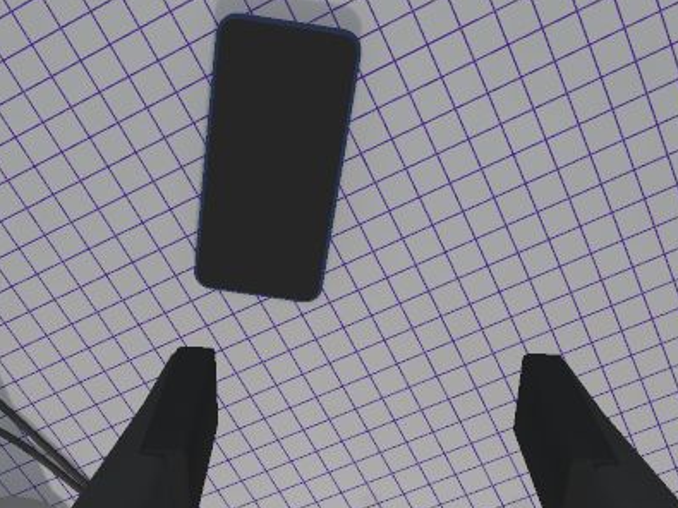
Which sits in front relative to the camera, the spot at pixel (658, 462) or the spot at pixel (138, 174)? The spot at pixel (138, 174).
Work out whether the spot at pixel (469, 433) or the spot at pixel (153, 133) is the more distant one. The spot at pixel (469, 433) is further away.
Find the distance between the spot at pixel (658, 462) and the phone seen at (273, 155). ~12.2 in
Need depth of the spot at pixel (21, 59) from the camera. About 15.8 in from the camera.
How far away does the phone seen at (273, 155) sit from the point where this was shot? It's 16.3 in away.
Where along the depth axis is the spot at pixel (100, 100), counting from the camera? It's about 16.2 in away.
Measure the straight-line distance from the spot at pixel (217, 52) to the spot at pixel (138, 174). I get 3.2 in.
